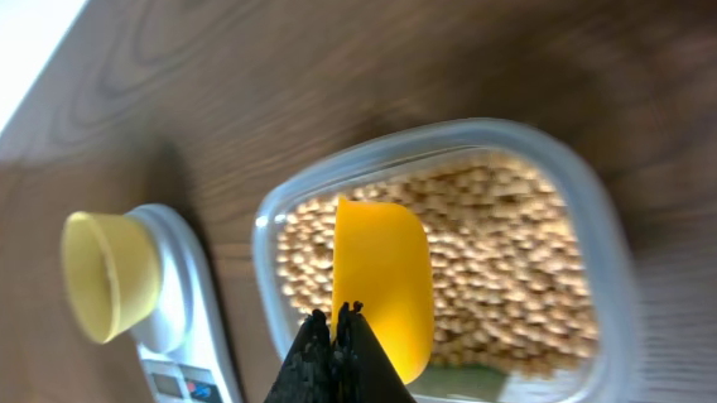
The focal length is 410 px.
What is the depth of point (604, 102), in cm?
17.4
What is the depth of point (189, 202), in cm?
39.4
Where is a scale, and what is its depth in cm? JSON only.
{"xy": [183, 354], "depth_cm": 39.2}
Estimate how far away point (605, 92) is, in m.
0.173
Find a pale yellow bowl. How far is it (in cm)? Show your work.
Pixel: (111, 262)
Endpoints: (111, 215), (111, 339)
Apparent size = 339 - 215 = 124 px
Real size ≈ 10.6 cm
Depth = focal length * real size / apparent size = 410 * 10.6 / 124 = 35.0 cm
